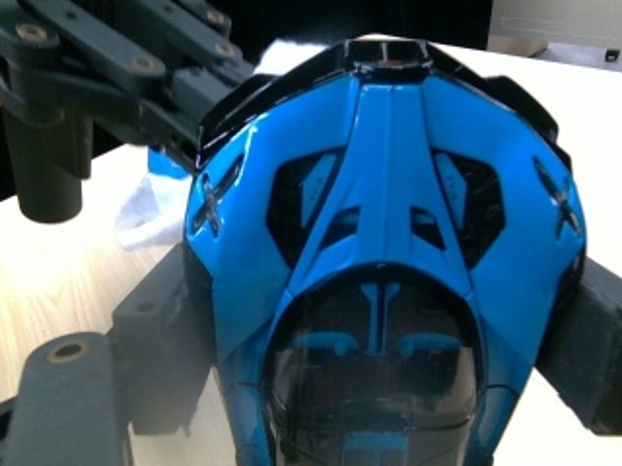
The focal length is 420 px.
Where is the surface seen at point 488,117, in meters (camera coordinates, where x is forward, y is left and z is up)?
(0.056, -0.024, 0.016)

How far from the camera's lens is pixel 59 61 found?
9.4 centimetres

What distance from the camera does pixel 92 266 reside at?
1.174 feet

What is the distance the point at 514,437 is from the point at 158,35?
0.687ft

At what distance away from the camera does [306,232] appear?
0.200 feet

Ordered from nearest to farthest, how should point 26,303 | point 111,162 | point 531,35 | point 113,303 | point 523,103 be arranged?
point 523,103, point 113,303, point 26,303, point 111,162, point 531,35

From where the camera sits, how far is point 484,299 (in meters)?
0.064

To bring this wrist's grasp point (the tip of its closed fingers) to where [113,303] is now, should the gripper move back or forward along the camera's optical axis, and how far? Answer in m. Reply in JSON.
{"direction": "forward", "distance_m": 0.203}

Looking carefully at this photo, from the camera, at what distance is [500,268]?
0.063 m

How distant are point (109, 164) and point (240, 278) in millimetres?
510

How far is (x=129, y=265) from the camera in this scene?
1.137 feet

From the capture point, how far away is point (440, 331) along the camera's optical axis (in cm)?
6.5

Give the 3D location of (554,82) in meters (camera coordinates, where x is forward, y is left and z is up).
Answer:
(0.411, -0.245, 0.151)

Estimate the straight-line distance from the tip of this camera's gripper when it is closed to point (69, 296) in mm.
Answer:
303

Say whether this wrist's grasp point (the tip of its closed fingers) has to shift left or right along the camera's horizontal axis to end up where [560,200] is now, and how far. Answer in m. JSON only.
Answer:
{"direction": "right", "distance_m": 0.023}

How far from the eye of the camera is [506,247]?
0.201 feet

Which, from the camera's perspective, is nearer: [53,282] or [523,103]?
[523,103]

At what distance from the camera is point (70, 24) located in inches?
3.92

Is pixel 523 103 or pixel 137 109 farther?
pixel 137 109

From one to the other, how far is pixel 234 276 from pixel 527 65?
50.2 cm

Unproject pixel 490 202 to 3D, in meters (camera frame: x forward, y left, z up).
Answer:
(0.059, -0.026, 0.004)

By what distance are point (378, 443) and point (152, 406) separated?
0.038 m

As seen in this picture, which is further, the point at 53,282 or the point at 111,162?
the point at 111,162

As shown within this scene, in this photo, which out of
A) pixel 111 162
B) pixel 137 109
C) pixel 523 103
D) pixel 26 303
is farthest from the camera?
pixel 111 162

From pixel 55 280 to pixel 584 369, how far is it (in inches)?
15.16

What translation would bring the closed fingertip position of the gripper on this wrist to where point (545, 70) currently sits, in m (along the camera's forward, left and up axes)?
(0.322, -0.235, 0.178)
